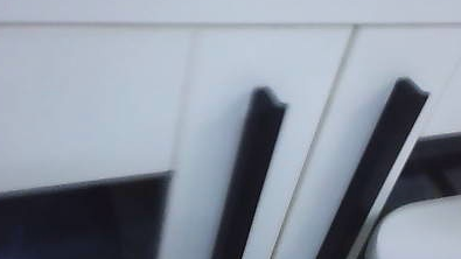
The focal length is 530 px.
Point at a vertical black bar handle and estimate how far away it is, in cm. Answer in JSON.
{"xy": [266, 111], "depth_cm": 21.6}
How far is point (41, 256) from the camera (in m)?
0.25
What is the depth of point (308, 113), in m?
0.26
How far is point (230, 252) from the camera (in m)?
0.27
